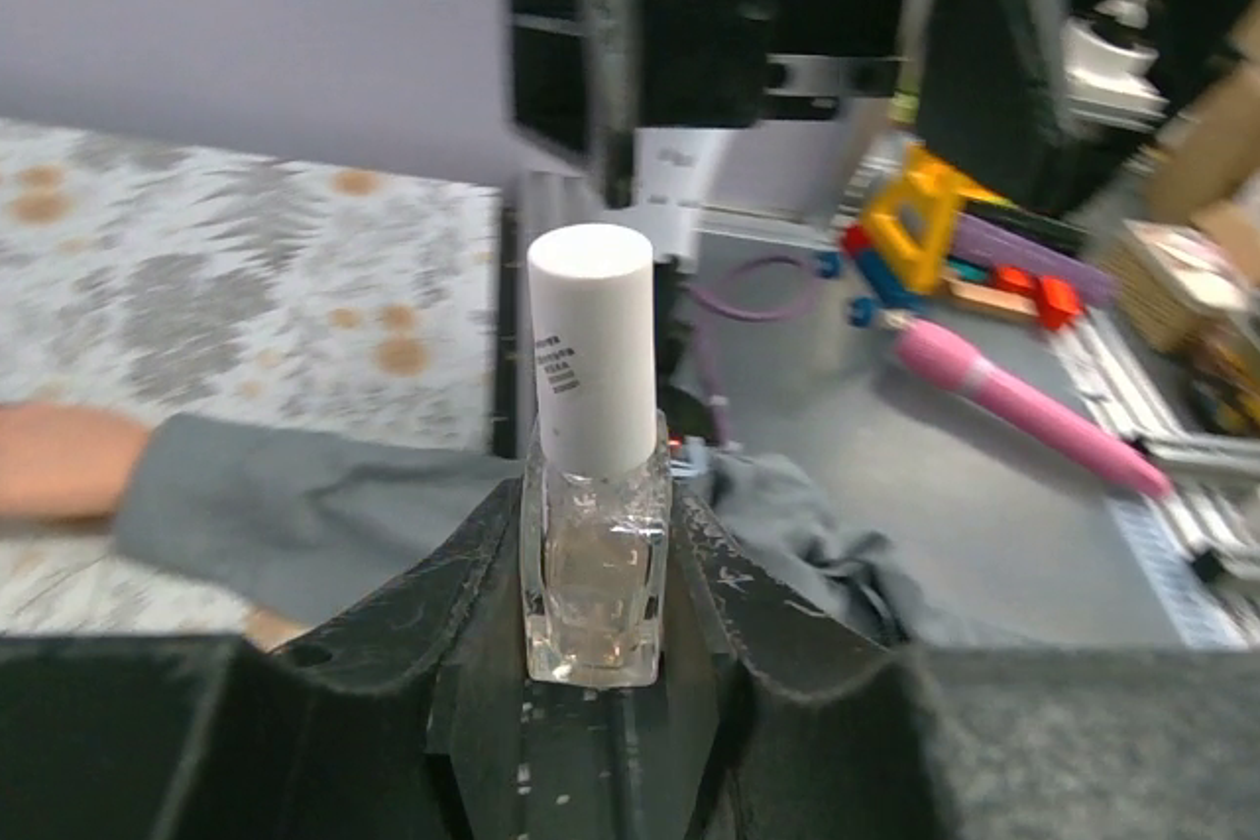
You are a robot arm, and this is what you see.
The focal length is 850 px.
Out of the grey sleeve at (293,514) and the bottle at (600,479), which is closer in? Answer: The bottle.
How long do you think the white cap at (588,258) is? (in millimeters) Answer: 32 millimeters.
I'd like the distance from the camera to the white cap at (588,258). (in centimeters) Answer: 9.8 centimeters.
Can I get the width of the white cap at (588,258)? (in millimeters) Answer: 15 millimeters.
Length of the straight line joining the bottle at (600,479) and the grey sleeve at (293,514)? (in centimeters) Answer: 39.1 centimeters.
